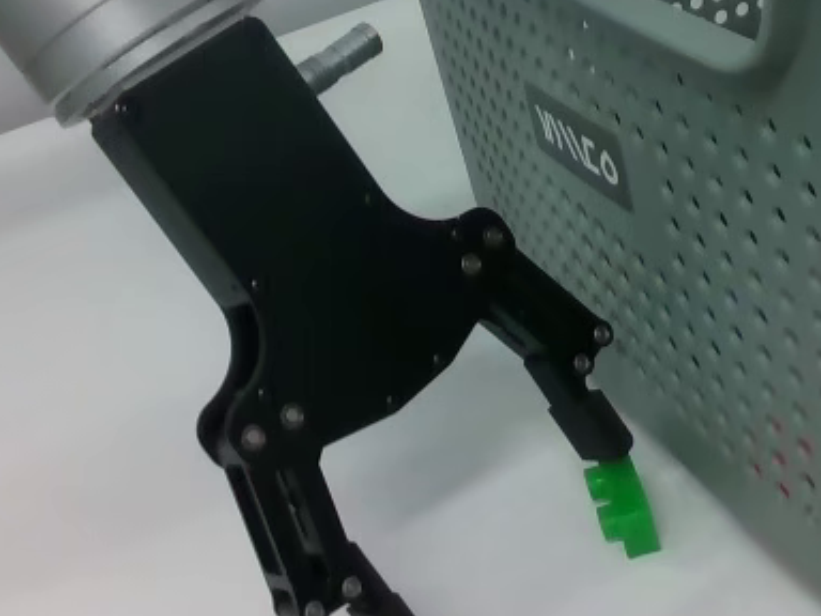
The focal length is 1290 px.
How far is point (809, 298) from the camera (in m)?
0.26
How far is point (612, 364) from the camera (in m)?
0.38
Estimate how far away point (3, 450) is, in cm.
44.5
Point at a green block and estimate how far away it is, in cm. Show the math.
Position in the image: (623, 505)
Endpoints: (609, 465), (638, 557)
Size in pixels = sqrt((638 - 609)**2 + (557 - 465)**2) = 96 px
True size ~ 2.5 cm
Depth = focal length * true size / size in pixels = 1290 * 2.5 / 96 = 33.6 cm
